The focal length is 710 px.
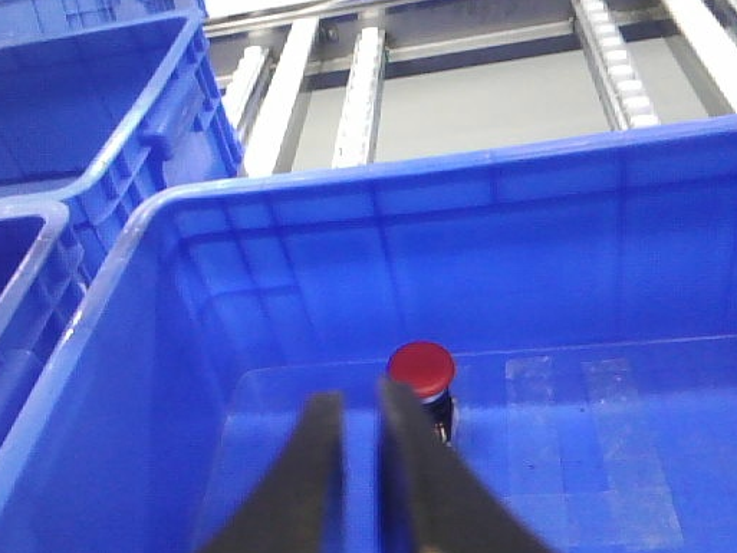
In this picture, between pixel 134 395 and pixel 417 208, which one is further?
pixel 417 208

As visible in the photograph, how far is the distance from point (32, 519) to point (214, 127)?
479mm

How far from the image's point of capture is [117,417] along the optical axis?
0.36m

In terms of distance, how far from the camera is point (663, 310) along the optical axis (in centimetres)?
46.0

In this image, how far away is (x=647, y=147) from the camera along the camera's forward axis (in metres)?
0.38

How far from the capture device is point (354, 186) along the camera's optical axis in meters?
0.41

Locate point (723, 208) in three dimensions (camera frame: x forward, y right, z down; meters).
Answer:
(0.407, 0.199, -0.038)

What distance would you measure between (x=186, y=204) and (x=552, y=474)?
273 mm

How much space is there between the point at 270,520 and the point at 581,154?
0.35 m

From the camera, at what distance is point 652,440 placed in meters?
0.43

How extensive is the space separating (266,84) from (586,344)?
0.67 metres

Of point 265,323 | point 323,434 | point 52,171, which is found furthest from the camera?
point 52,171

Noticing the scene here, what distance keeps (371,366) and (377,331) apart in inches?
1.28

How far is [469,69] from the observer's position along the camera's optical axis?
3.323ft

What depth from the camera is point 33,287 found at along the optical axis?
0.39 m

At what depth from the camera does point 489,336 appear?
1.594ft

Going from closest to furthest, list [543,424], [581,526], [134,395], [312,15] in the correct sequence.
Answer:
[134,395] < [581,526] < [543,424] < [312,15]

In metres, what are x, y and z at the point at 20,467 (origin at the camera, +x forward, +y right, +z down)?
(0.293, -0.143, 0.078)

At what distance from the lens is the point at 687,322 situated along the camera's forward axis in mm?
465

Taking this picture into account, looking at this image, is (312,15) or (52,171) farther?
(312,15)

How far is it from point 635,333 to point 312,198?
23.2 cm

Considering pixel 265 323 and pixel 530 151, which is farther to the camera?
pixel 265 323

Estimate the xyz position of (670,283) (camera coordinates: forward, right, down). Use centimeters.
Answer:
(44.5, 18.5, 0.4)
